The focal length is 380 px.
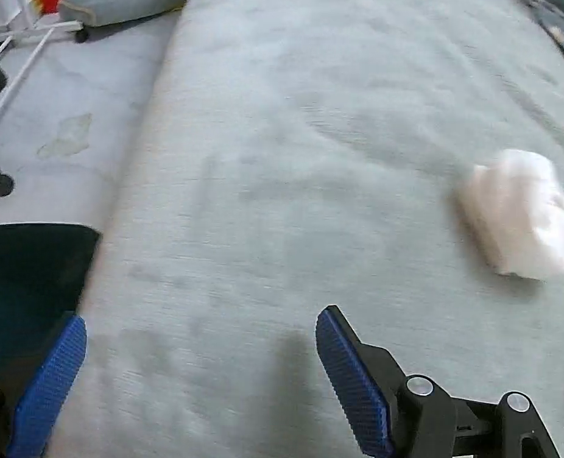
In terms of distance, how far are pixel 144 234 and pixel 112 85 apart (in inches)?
34.73

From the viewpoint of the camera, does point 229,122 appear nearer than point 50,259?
Yes

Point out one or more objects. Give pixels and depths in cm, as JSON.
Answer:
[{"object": "crumpled white tissue wad", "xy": [518, 228], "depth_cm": 14.2}]

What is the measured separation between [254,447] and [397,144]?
0.169 m

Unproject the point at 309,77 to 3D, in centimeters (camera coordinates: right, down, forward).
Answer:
(2.1, -9.8, 23.2)

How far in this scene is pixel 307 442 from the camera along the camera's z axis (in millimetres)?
114

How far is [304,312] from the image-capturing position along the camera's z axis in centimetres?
14.2

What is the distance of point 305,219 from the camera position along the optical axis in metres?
0.167

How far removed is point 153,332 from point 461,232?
0.151 meters

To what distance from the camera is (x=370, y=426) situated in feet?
0.252

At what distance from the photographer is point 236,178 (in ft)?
0.590

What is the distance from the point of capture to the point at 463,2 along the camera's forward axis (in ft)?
1.336

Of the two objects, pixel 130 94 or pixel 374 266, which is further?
pixel 130 94

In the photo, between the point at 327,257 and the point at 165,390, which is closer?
the point at 165,390

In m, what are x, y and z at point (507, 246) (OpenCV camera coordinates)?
(0.105, 0.009, 0.148)

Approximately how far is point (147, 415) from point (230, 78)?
20.3cm

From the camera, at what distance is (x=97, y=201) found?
0.663m

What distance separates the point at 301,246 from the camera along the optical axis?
15.9 cm
